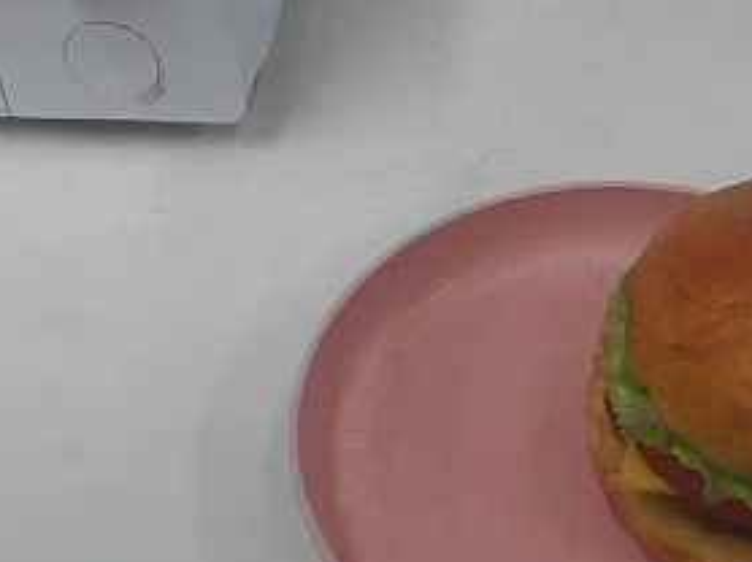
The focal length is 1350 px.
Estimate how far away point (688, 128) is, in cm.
54.3
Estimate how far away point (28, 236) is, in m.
0.509
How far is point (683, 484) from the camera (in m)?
0.362
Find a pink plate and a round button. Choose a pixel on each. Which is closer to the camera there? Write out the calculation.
Pink plate: at (463, 528), depth ≈ 41.5 cm
Round button: at (109, 55), depth ≈ 50.3 cm
Depths: 41.5 < 50.3
Closer: pink plate
